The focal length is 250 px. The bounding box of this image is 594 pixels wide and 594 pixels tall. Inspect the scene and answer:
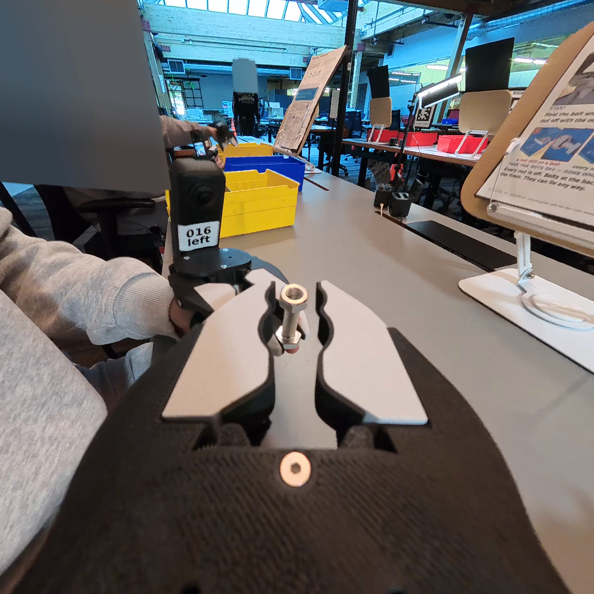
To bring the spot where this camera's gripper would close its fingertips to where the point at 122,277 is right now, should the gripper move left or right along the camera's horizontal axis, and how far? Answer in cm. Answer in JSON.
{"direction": "left", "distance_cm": 19.5}

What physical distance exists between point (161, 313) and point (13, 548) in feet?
0.60

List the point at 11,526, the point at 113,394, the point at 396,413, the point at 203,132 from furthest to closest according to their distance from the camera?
the point at 203,132 > the point at 113,394 > the point at 11,526 > the point at 396,413

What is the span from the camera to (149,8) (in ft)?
15.29

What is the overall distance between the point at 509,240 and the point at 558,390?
2.44m

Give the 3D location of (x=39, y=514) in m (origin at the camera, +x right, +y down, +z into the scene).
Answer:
(-0.177, 0.149, 0.171)

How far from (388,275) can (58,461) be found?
0.47m

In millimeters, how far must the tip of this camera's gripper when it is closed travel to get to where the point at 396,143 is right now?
2792

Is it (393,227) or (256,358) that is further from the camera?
(393,227)

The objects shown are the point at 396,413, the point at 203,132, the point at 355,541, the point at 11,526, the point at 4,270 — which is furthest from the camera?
the point at 203,132

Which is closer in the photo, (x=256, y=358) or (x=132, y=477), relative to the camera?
(x=132, y=477)

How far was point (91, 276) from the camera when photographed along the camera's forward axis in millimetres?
279

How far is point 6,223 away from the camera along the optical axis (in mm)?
275

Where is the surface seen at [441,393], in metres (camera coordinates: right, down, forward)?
(0.041, 0.027, 0.071)

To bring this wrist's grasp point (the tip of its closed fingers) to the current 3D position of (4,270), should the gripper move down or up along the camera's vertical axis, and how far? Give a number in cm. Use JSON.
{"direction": "up", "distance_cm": 2.1}

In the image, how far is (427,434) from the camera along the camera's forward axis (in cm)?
6.1

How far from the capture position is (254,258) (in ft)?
0.86

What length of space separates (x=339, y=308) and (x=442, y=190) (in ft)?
9.55

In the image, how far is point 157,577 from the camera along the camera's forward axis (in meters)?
0.04

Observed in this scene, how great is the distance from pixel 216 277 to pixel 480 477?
0.21 m

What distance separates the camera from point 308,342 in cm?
32.5

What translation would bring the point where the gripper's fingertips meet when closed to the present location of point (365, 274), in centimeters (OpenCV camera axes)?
(12.7, -3.4, 31.7)

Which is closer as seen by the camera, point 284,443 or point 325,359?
point 325,359

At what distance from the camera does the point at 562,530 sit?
0.18 metres

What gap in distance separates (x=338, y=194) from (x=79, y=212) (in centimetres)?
94.5

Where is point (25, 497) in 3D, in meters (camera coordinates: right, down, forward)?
(-0.183, 0.135, 0.168)

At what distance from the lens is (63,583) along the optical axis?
37mm
